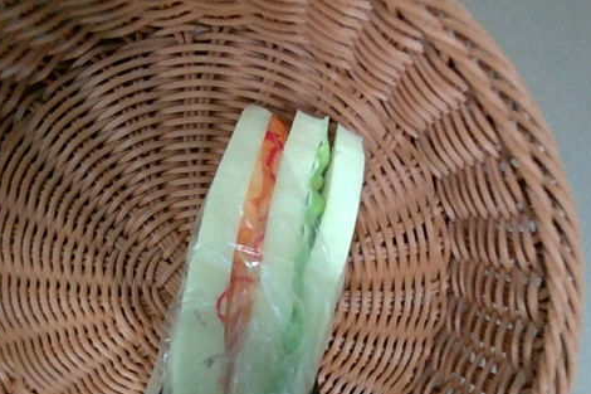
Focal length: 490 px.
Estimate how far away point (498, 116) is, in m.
0.163
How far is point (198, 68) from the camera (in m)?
0.198
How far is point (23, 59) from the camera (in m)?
0.190
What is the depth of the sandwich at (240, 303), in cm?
14.2
